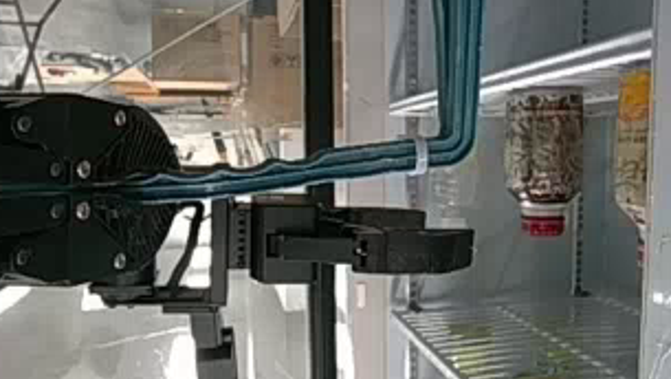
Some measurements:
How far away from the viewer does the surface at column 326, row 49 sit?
Roughly 25.0 inches.
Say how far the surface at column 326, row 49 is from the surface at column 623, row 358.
19.9 inches or so.
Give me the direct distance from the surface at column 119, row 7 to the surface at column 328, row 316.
I get 19.9 inches.
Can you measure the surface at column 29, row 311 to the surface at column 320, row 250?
It's about 19.7 inches.
